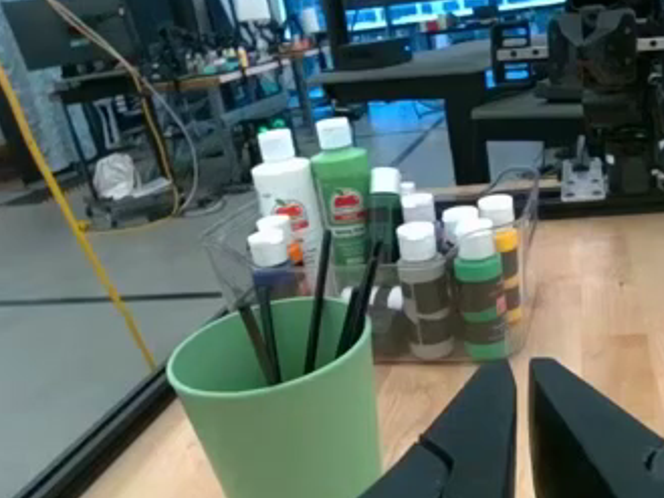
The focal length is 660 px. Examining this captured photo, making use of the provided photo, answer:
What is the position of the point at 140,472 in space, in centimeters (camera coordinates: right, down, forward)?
(-11.7, 14.1, 43.2)

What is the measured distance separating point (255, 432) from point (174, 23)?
4894 millimetres

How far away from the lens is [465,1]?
1350 mm

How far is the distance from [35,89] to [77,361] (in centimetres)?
281.4

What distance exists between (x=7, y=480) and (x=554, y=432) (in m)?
2.23

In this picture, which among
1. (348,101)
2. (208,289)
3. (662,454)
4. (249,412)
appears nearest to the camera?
(662,454)

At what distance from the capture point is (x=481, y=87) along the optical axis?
1.16m

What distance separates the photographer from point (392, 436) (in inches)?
15.89

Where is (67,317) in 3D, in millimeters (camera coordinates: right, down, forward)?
(-1151, 310, 3157)

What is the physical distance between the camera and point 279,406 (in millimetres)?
249

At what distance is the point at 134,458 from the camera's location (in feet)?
1.47

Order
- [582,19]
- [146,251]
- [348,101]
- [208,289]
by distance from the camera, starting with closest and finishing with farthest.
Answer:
[582,19] → [348,101] → [208,289] → [146,251]

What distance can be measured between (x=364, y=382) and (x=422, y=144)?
406.8 cm

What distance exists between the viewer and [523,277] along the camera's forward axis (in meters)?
0.49

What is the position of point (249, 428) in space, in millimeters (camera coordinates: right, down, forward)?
(-30, 67, 252)

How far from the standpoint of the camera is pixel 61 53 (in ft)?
14.22

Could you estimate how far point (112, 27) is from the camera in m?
4.37

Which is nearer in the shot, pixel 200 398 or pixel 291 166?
pixel 200 398

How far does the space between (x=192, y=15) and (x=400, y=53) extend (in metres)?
3.86

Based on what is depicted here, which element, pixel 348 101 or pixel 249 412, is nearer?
pixel 249 412

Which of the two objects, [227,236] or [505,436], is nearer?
[505,436]

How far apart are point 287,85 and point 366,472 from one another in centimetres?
486.0

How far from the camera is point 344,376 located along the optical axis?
26.0cm
